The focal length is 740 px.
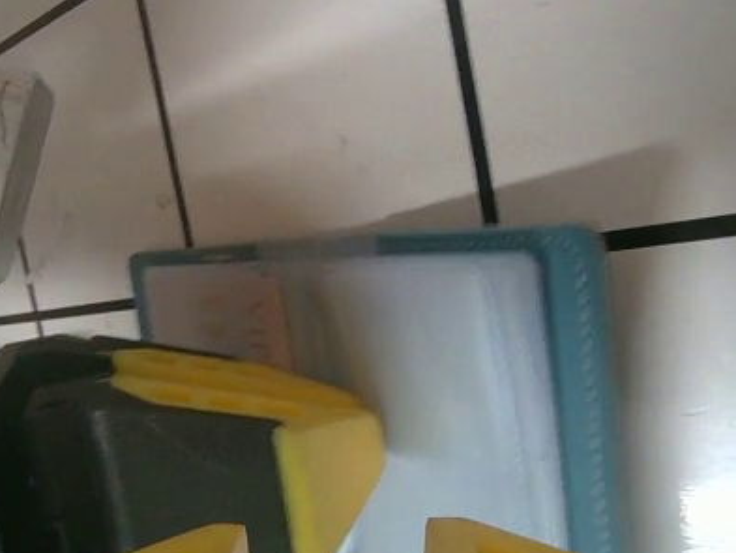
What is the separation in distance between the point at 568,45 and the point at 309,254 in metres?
0.078

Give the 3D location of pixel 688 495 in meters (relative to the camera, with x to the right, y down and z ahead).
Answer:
(0.063, 0.043, 0.148)

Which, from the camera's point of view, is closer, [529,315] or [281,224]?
[529,315]

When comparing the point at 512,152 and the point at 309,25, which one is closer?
the point at 512,152

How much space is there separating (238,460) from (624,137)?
9.5cm

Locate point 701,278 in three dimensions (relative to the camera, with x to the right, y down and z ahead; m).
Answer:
(0.061, 0.000, 0.139)

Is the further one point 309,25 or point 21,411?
point 309,25

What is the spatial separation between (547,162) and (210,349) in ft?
0.363

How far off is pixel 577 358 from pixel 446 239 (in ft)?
0.125

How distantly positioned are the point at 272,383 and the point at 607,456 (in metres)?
0.077

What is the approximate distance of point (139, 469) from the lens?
13.2 centimetres

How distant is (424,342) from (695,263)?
2.25 inches

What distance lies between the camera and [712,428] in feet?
0.468

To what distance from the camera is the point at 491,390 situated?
0.156m

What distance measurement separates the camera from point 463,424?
0.163 meters

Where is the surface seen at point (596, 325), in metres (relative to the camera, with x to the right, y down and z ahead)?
(0.043, 0.009, 0.143)

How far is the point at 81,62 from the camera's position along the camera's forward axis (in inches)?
9.35

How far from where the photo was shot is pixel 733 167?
13.3 centimetres

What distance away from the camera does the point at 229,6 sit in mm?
195

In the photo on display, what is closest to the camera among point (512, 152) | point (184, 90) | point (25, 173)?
point (25, 173)

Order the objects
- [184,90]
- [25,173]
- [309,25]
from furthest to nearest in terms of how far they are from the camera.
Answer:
[184,90], [309,25], [25,173]

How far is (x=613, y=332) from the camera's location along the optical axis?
15.0 centimetres

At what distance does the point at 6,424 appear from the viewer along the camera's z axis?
0.131 metres
